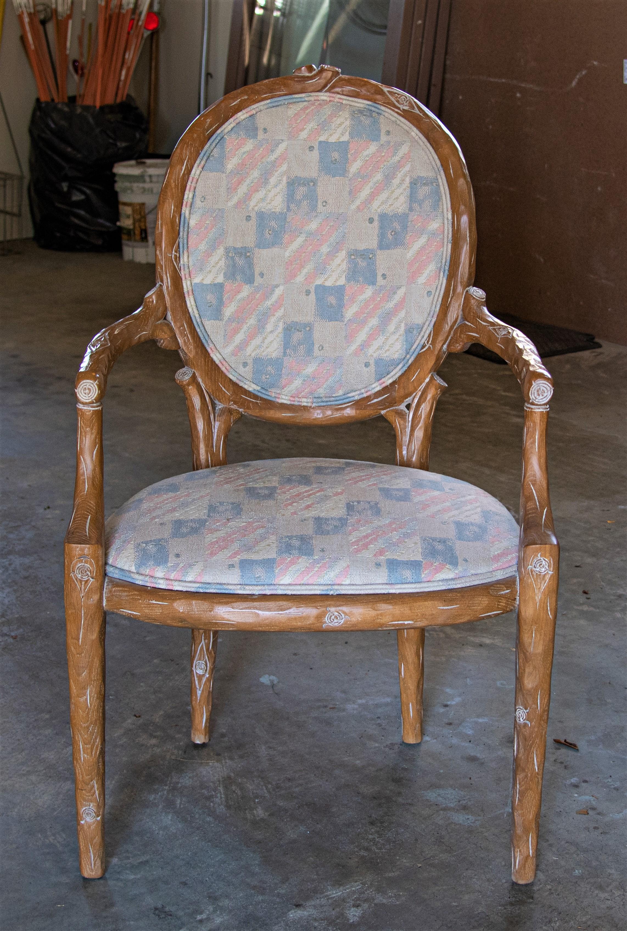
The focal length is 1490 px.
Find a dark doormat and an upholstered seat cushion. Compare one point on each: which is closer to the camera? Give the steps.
Dark doormat: pixel (540, 340), depth: about 414.1 cm
Upholstered seat cushion: pixel (310, 531), depth: about 196.4 cm
Comparison: 196.4 < 414.1
Closer to the camera: upholstered seat cushion
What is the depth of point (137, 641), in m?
2.500
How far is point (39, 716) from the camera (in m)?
2.310
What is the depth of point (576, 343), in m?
4.110
